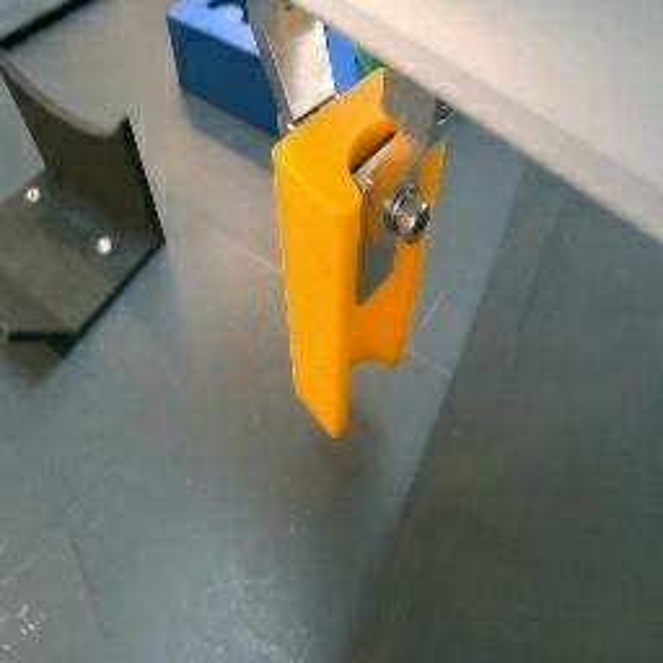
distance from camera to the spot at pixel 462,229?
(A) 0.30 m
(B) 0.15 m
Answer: A
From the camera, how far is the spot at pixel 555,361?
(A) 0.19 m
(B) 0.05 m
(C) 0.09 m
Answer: A
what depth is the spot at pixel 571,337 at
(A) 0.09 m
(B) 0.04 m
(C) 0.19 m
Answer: C
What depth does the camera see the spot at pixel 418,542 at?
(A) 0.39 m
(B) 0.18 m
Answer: B
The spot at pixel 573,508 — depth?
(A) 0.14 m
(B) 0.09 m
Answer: A
